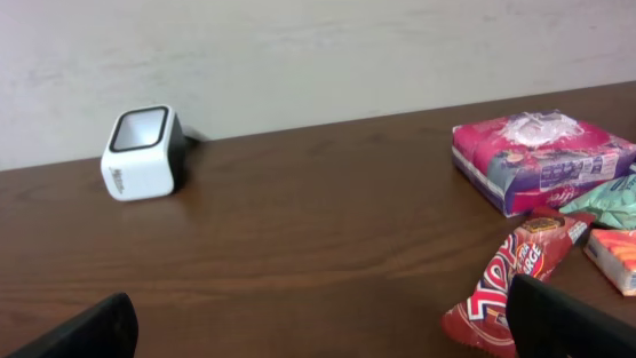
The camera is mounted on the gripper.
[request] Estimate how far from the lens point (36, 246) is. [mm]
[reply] 422
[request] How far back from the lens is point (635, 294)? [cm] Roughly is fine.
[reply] 27
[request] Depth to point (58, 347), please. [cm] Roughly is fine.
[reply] 7
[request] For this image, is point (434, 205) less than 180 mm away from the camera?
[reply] No.
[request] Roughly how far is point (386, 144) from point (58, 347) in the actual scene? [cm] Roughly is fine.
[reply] 49
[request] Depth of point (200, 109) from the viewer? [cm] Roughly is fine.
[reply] 58
